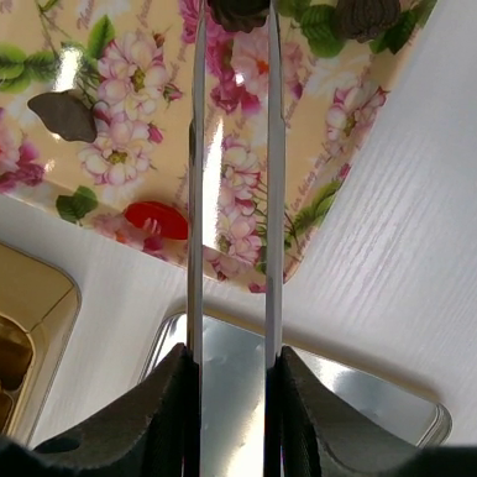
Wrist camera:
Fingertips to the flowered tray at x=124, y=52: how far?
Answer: 6.1 in
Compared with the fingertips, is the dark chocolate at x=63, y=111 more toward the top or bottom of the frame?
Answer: top
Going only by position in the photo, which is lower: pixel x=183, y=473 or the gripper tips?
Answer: pixel x=183, y=473
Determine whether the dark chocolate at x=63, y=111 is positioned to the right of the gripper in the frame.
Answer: no
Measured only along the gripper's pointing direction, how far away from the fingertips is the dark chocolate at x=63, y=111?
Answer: 4.9 in
